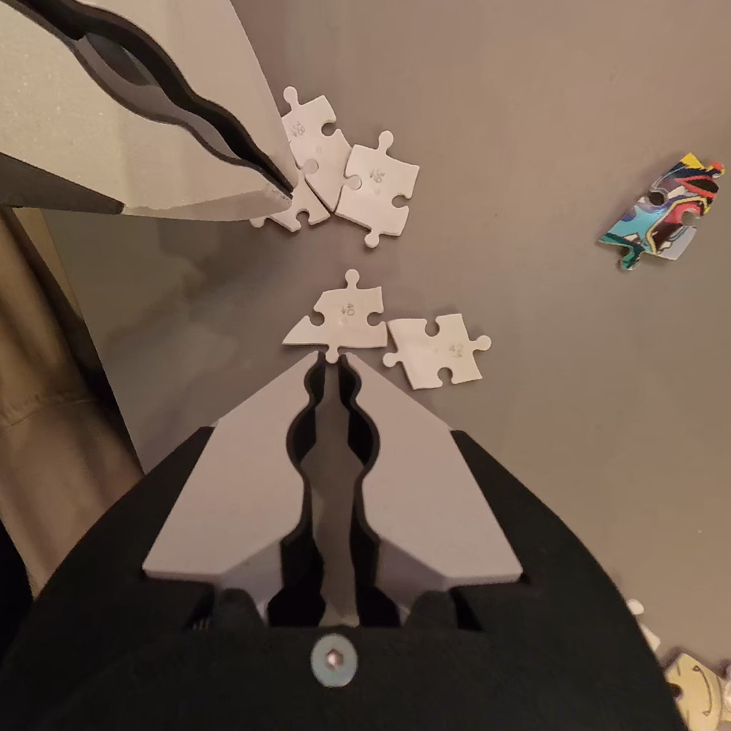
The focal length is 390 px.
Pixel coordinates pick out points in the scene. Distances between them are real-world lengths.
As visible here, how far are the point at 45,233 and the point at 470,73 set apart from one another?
210mm

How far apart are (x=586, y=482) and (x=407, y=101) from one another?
0.161m

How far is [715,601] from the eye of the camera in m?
0.145

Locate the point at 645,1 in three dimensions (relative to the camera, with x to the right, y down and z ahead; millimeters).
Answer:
(99, -129, 159)

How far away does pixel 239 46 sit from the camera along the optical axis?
105 millimetres

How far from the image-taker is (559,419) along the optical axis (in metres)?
0.151

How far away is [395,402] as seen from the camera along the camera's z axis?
0.106 m

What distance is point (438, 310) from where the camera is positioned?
0.156 meters

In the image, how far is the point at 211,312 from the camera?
15.9cm

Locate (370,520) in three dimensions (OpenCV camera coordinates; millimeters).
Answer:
(1, 30, 71)

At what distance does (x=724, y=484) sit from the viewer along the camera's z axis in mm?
148

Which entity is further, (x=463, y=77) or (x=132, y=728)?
(x=463, y=77)

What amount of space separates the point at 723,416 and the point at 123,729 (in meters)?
0.191

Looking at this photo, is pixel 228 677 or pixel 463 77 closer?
pixel 228 677

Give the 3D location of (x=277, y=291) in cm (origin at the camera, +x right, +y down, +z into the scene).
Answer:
(-3.7, -2.9, 15.8)

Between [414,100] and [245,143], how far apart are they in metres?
0.079

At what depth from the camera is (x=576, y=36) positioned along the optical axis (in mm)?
159

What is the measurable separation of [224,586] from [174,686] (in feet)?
0.053

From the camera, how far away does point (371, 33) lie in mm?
162

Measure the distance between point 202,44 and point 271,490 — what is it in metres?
0.109

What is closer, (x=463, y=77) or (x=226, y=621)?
(x=226, y=621)
